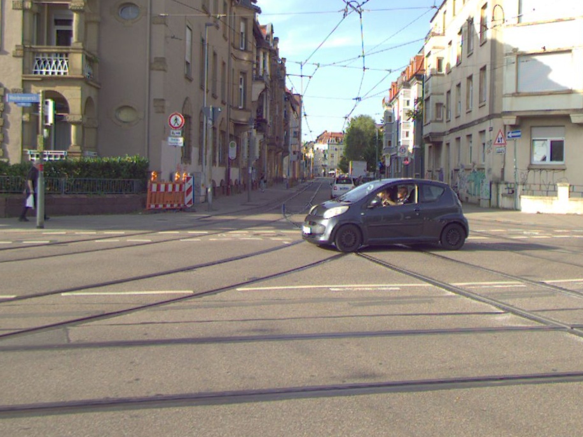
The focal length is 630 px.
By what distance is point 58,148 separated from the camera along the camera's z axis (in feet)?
74.3

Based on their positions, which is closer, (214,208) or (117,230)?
(117,230)

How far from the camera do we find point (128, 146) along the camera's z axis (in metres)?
24.4

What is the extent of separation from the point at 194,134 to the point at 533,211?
16.2 metres

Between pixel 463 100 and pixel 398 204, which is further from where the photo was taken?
pixel 463 100

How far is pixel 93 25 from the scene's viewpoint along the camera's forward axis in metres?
23.9

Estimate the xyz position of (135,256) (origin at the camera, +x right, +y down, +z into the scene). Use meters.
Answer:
(-2.49, 0.58, 10.03)

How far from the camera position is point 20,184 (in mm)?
17474

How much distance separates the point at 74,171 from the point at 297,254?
40.2 ft

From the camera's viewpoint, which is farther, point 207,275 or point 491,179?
point 491,179

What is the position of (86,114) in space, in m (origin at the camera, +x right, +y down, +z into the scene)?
(-7.96, -3.88, 24.04)

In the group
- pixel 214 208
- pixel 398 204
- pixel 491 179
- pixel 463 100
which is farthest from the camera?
pixel 463 100

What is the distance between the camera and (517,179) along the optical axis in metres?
27.6

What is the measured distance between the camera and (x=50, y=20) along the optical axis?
79.5 ft

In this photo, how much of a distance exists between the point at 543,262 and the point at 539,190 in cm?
1688

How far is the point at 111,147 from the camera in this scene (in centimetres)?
2440

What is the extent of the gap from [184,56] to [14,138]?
30.9 feet

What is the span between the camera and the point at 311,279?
8.39 meters

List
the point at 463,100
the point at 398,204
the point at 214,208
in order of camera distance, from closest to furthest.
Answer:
the point at 398,204, the point at 214,208, the point at 463,100

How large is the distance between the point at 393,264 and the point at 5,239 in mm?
7366

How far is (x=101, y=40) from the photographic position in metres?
24.1

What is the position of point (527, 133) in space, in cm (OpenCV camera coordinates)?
(1177, -409, 3108)

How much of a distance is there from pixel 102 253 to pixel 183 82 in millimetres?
19360
